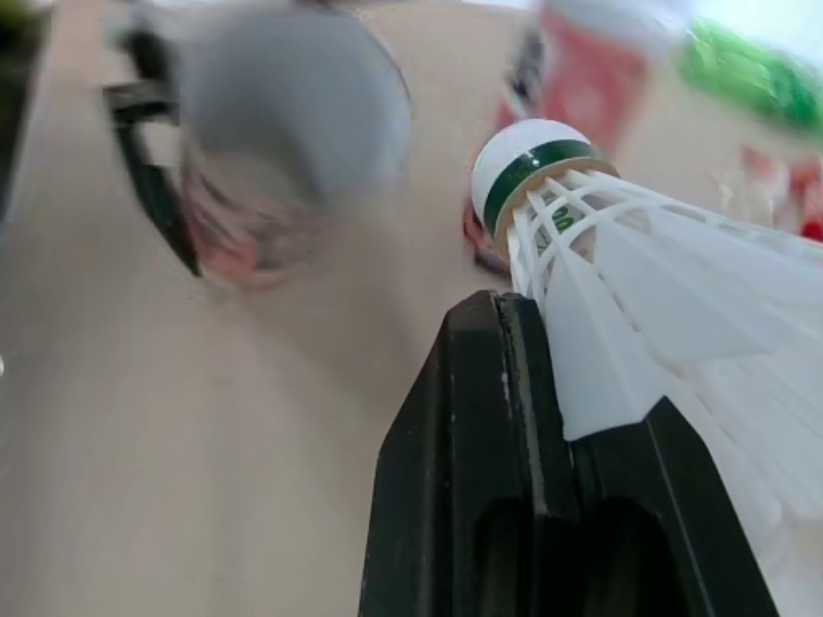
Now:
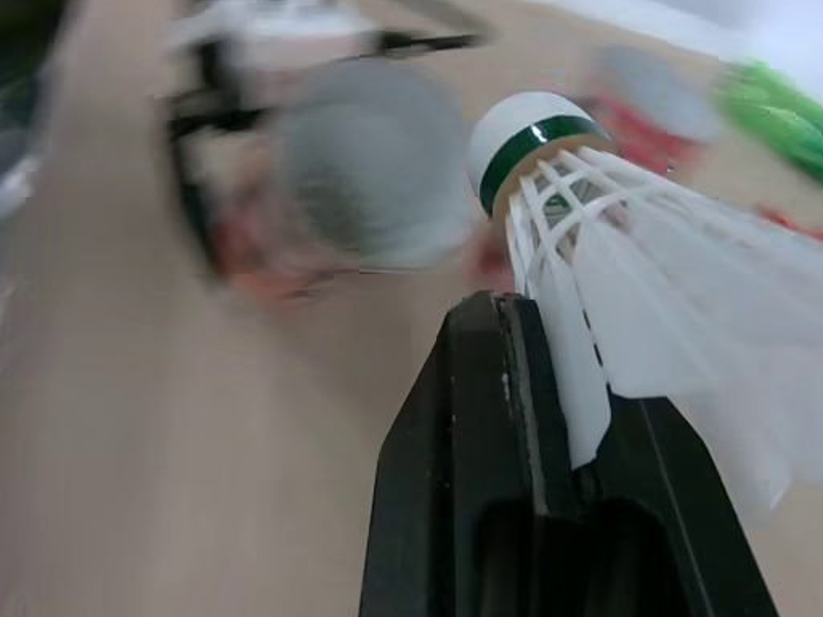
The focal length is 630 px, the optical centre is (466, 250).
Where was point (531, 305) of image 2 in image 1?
on the gripper
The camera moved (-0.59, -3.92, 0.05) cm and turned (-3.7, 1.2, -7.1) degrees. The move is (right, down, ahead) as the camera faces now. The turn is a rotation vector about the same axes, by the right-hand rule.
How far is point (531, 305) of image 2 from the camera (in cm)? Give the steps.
Same point in image 1: it moves with the camera, so can't triangulate
Estimated depth ≈ 7.7 cm
